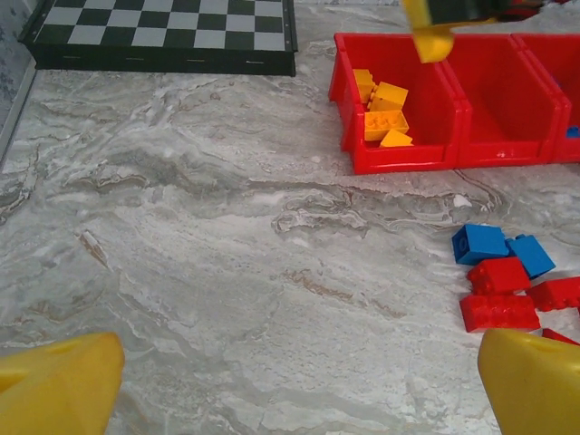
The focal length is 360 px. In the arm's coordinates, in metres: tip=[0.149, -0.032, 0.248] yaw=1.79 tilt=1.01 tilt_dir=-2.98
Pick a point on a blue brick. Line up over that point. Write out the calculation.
Blue brick: at (478, 244)
Where the gripper would land: (273, 412)
Gap right in the picture ≈ 0.198 m
Gap up in the picture ≈ 0.148 m
Picture right, in the arm's axes = (cos(yaw), sin(yaw)) = (cos(1.79), sin(1.79)) = (-0.217, 0.976)
Picture up, in the arm's axes = (-sin(yaw), cos(yaw)) = (-0.976, -0.217)
Move = gap right × picture right + gap up × picture up = 0.198 × (-0.217, 0.976) + 0.148 × (-0.976, -0.217) = (-0.187, 0.161) m
New position = tip + move = (0.149, -0.032) + (-0.187, 0.161) = (-0.038, 0.129) m
Distance to move = √((-0.187)² + 0.161²) = 0.247 m
Lined up before the move (within 0.02 m)? 0.247 ≥ 0.02, so no
